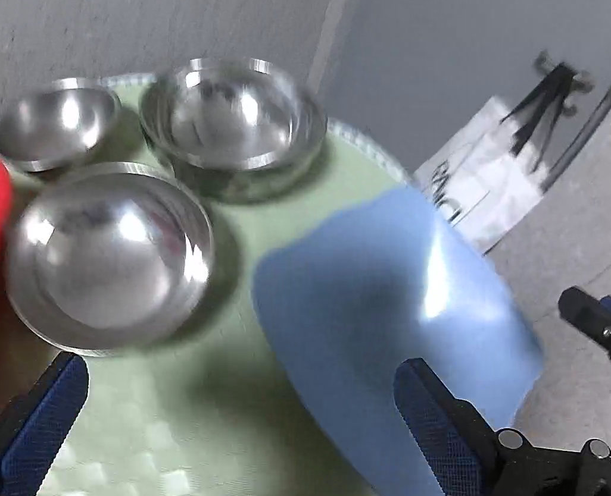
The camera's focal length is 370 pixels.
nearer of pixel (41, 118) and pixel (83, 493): pixel (83, 493)
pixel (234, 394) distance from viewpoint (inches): 10.1
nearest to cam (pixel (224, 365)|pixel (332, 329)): pixel (224, 365)
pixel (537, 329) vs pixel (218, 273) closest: pixel (218, 273)
